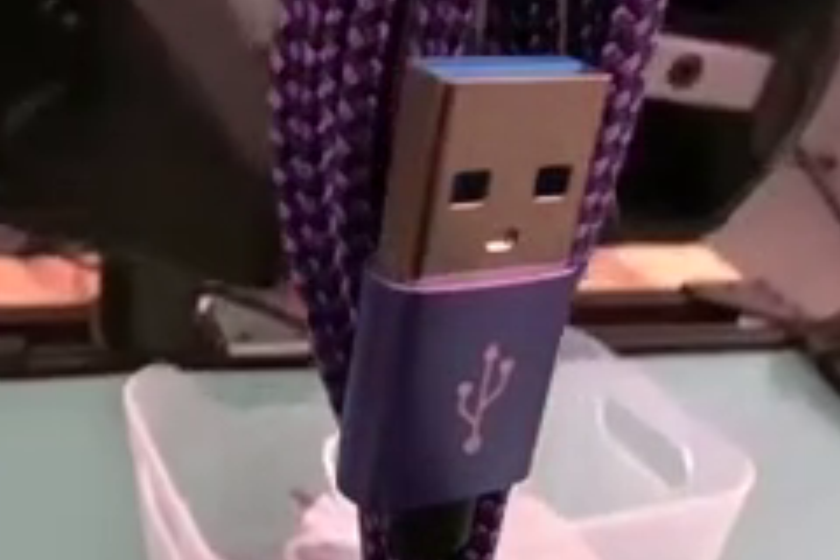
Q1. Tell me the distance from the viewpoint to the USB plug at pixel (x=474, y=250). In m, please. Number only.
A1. 0.077

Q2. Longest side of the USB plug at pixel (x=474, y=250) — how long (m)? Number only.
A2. 0.032

